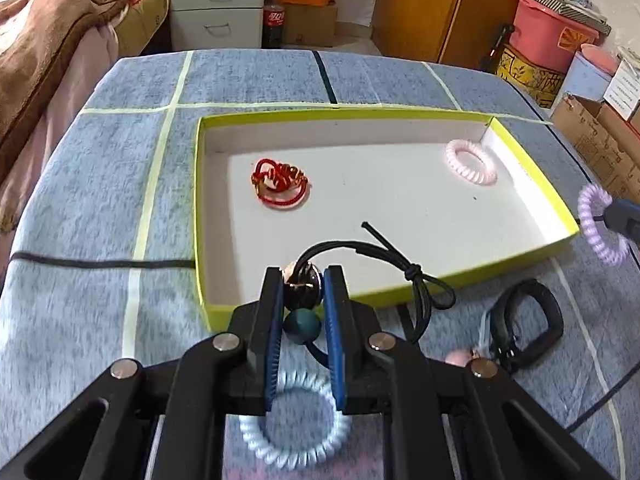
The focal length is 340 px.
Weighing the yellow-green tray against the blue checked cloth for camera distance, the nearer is the blue checked cloth.
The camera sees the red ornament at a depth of 0.230 m.
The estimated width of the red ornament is 0.041 m.
